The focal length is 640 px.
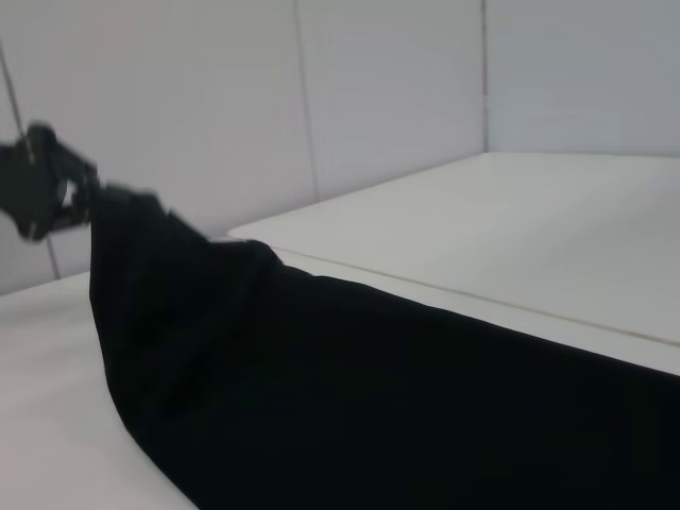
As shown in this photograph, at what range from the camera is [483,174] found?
1.055m

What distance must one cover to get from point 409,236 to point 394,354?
31.6 cm

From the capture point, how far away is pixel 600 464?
0.310 meters

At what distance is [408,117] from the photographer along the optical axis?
108.8cm

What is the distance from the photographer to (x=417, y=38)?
1064 millimetres

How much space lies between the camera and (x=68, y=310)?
64.0 centimetres

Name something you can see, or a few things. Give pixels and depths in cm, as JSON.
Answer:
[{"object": "shirt", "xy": [350, 393], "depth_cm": 40.5}]

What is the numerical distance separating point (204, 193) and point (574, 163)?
1.952 ft

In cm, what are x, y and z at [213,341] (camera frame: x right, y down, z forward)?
(-10.3, 6.5, 49.6)

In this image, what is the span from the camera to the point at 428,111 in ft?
3.661

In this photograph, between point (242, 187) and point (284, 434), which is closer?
point (284, 434)

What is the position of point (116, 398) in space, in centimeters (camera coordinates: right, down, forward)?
(-15.4, 9.5, 43.5)

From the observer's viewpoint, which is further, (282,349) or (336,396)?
(282,349)

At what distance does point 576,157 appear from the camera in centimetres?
110.1

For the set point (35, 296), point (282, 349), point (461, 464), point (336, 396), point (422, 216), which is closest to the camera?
point (461, 464)

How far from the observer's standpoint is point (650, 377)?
37.8 centimetres

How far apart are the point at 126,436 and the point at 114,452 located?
17 mm

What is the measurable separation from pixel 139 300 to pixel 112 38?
371 millimetres
